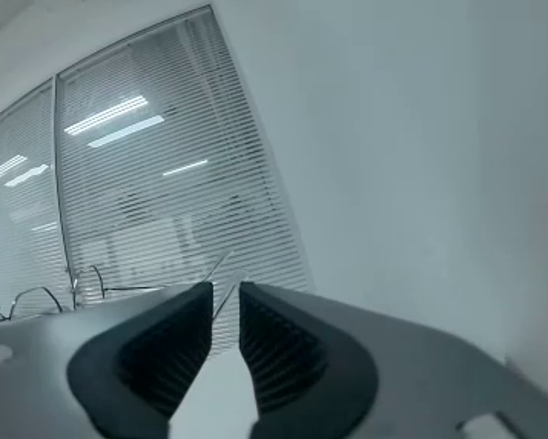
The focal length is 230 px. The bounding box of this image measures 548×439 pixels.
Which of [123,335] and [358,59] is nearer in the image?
[123,335]

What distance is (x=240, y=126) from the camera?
2.829ft

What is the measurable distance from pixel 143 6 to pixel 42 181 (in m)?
1.168

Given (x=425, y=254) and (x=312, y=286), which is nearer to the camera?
(x=425, y=254)

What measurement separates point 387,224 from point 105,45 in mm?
1570

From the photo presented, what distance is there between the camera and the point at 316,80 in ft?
2.510

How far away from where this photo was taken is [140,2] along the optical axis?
801 mm

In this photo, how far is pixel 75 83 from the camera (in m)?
0.839

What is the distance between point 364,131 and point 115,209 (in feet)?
3.307

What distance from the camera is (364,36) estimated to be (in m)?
0.424

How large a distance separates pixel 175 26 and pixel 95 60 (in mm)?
508

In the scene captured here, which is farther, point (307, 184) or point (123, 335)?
point (307, 184)

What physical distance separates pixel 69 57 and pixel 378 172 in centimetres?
169.0

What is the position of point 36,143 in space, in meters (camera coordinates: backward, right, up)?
(-0.842, -1.343, 0.362)

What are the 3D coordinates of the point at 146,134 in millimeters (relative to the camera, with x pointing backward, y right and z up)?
(-862, -555, 360)

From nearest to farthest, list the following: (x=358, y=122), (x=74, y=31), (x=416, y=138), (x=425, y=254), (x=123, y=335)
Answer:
(x=123, y=335)
(x=416, y=138)
(x=425, y=254)
(x=358, y=122)
(x=74, y=31)

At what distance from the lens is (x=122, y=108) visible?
2.792ft

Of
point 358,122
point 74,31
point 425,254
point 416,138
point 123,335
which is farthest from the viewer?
point 74,31

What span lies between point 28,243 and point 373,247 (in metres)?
1.681

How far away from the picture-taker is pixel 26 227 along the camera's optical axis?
2.840ft

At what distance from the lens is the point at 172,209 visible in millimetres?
875

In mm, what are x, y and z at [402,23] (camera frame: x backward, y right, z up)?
(-312, 256, 331)

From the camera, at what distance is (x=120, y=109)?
2.792 feet
